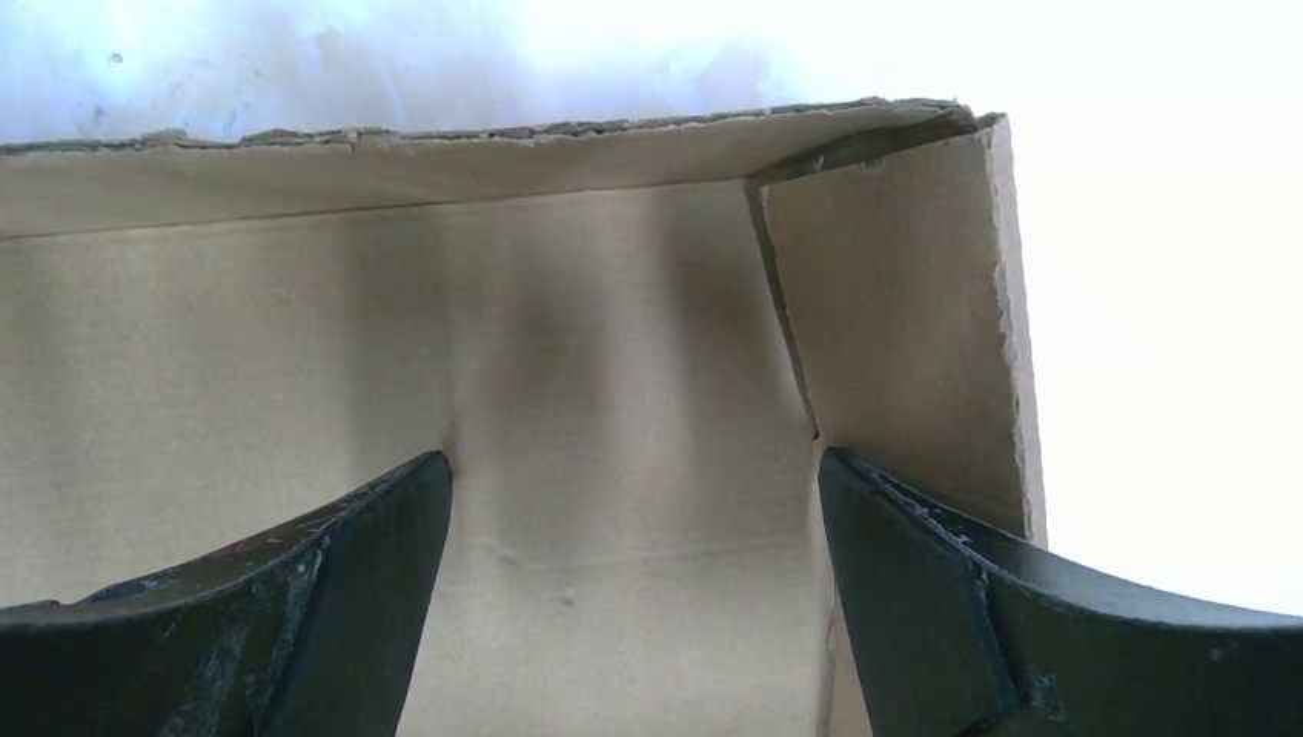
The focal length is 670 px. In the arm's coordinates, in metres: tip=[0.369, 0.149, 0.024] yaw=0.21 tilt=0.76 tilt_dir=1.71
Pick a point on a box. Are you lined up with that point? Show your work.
Box: pixel (626, 307)
Going straight down, the gripper lands at: (632, 456)
Offset right in the image: about -0.002 m
Offset up in the image: about 0.035 m
Image right, in the arm's axes = (cos(yaw), sin(yaw)) = (cos(0.21), sin(0.21)) = (0.978, 0.208)
Image up, in the arm's axes = (-sin(yaw), cos(yaw)) = (-0.208, 0.978)
Move = offset right * image right + offset up * image up = -0.002 * (0.978, 0.208) + 0.035 * (-0.208, 0.978) = (-0.009, 0.034) m
Goal = tip + move = (0.369, 0.149) + (-0.009, 0.034) = (0.360, 0.183) m
Distance to move = sqrt((-0.009)^2 + 0.034^2) = 0.035 m
Lined up (within 0.02 m)? 0.035 >= 0.02, so no
